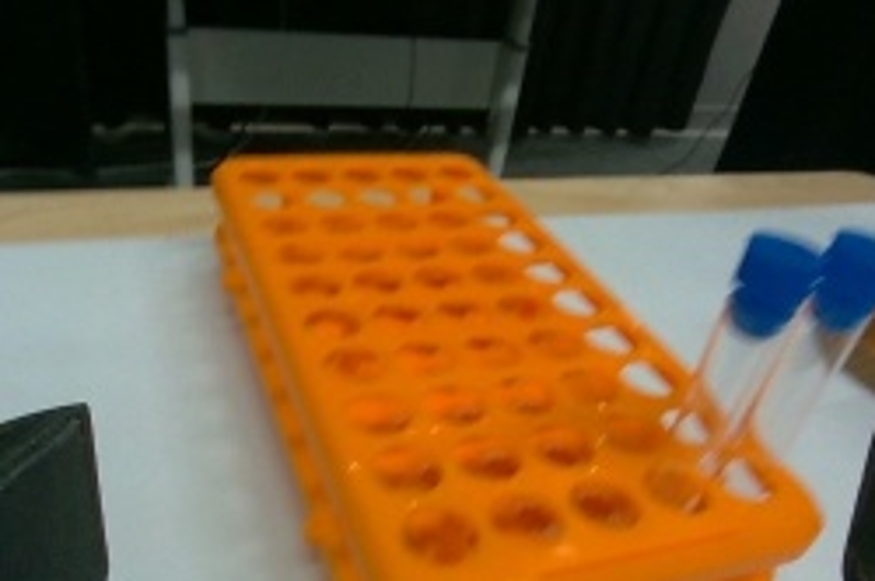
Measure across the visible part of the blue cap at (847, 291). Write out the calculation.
Actual span: about 2.1 cm
Edge pixels: (830, 326), (874, 238)
Apparent span = sqrt((874 - 830)^2 + (326 - 238)^2) = 98 px
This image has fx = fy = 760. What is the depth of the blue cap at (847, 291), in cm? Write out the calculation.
Depth = focal length * actual span / apparent span = 760 * 2.1 / 98 = 16.3 cm
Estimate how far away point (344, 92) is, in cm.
172.4
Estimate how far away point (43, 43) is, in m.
1.429
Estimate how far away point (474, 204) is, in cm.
32.5
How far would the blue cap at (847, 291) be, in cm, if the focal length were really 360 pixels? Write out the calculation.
Depth = focal length * actual span / apparent span = 360 * 2.1 / 98 = 7.7 cm
